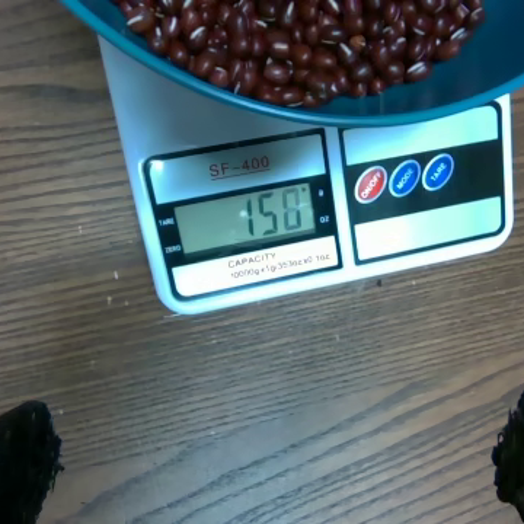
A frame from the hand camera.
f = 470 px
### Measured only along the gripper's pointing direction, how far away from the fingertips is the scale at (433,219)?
about 11.4 cm

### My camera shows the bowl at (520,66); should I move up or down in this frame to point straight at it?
up

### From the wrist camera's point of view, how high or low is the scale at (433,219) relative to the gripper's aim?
up: 0.2 cm

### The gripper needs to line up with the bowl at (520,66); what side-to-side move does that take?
right: 5.6 cm

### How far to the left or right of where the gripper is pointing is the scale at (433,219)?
right: 6.0 cm

